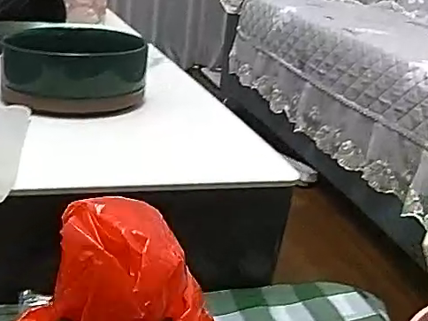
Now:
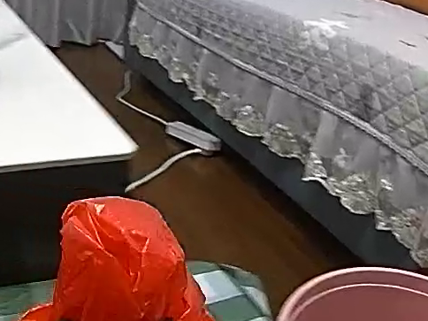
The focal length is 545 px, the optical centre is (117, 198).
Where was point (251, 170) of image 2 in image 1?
[347, 202]
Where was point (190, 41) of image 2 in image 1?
[293, 73]
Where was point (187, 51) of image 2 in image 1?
[289, 84]
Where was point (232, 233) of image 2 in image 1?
[328, 263]
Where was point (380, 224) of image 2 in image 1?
out of view
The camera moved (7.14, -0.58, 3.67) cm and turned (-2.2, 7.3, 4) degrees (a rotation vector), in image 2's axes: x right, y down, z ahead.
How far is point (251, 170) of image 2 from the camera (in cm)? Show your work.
Match in image 1: (347, 202)
Lens distortion: too large to triangulate
Depth by eye ≈ 128.9 cm
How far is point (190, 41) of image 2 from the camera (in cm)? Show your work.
Match in image 1: (293, 73)
Lens distortion: too large to triangulate
Depth by eye ≈ 136.5 cm
